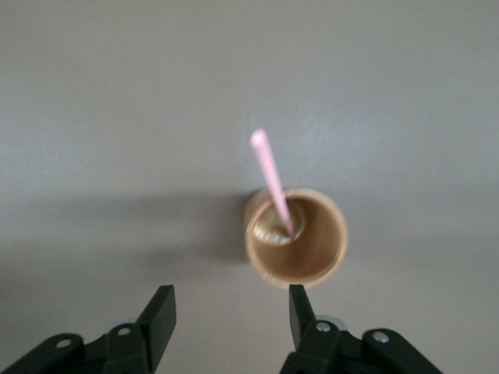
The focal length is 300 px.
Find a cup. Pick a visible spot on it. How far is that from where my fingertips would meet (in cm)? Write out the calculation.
Where the fingertips would meet: pixel (231, 298), depth ≈ 16.4 cm
Cup: pixel (306, 260), depth ≈ 28.6 cm
Forward = object depth − fingertip depth = 28.6 − 16.4 = 12.2 cm
Right of the fingertips ≈ 6.3 cm
Down from the fingertips ≈ 0.9 cm
Distance = √(forward² + right² + down²) = √(12.2² + 6.3² + 0.9²) = 13.8 cm
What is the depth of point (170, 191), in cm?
35.5
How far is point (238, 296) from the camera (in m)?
0.365
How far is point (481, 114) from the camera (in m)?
0.361
